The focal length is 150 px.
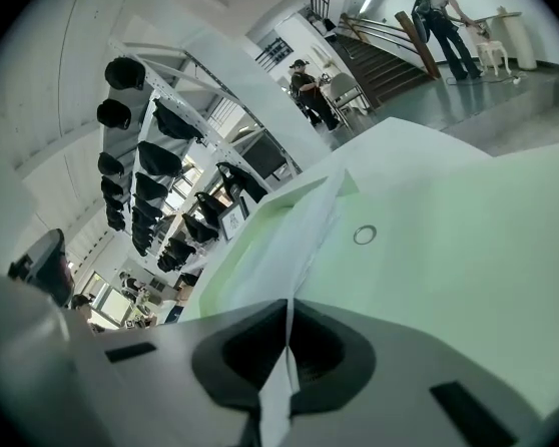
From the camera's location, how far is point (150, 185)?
29.05 inches

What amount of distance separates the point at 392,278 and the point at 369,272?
0.075 feet

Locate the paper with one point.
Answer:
(304, 238)

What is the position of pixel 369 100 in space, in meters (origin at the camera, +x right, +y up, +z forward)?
(1.365, 1.928, 1.747)

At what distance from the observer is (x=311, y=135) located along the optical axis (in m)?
0.868

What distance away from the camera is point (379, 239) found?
14.4cm

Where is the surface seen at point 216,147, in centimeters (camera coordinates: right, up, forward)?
(-25.9, 31.1, 56.5)

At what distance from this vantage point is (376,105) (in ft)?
5.844

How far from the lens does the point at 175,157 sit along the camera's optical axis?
0.645 metres

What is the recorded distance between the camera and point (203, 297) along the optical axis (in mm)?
234

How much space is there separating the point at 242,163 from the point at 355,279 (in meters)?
0.597

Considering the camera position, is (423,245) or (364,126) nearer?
(423,245)

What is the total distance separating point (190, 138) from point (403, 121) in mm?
717

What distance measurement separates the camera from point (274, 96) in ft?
2.438

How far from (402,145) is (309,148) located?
2.623ft

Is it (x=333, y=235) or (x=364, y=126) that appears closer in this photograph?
(x=333, y=235)

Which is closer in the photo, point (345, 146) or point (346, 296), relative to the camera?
point (346, 296)

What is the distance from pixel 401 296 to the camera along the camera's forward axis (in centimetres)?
9.6
